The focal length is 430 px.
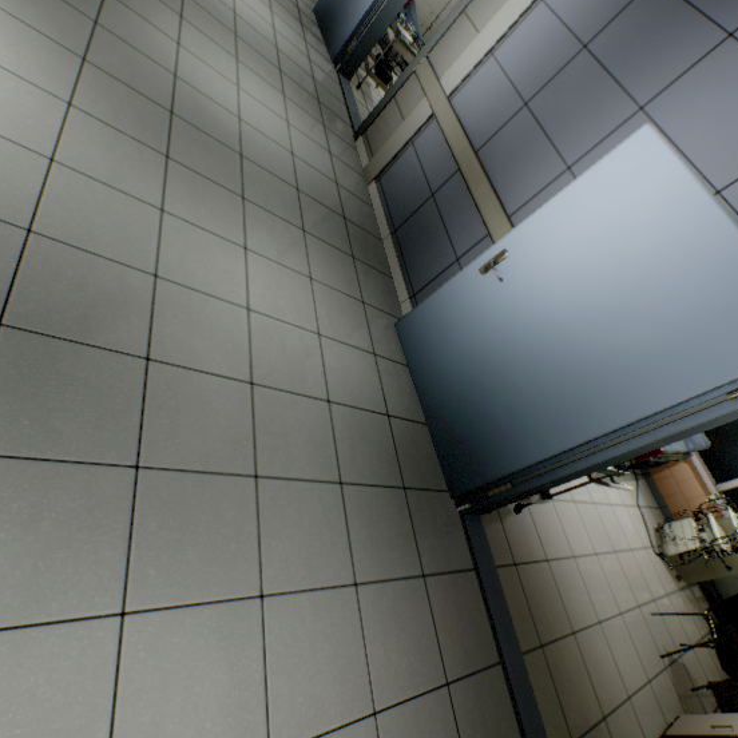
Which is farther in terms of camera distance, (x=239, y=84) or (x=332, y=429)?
(x=239, y=84)

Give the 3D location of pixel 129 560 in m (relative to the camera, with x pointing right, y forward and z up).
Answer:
(-0.82, 1.49, -0.66)

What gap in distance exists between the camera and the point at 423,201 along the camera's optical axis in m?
3.94

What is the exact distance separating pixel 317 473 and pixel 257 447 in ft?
1.16

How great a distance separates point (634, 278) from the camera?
223 cm

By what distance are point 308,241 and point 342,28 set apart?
174 inches

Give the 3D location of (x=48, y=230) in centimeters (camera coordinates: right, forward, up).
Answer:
(-139, 192, 60)

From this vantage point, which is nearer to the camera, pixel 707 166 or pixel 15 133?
pixel 15 133

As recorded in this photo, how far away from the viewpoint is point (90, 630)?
133 cm

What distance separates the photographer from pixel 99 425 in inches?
65.1

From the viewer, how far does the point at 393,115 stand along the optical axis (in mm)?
4649

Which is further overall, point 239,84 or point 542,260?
point 239,84

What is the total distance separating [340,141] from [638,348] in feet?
12.9

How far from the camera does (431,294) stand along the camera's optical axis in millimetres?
3245

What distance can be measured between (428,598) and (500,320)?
1724mm

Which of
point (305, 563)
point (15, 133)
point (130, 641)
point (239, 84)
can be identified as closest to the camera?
point (130, 641)

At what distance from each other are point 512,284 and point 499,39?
2443mm

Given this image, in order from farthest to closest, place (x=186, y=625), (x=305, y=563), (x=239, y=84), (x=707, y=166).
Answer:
(x=239, y=84) > (x=707, y=166) > (x=305, y=563) > (x=186, y=625)

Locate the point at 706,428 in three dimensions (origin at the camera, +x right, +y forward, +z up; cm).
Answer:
(170, 209, -30)

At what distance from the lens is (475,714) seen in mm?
2115

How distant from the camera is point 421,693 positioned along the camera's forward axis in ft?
6.49

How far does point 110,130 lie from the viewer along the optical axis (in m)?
2.49

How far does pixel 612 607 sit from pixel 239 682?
349cm
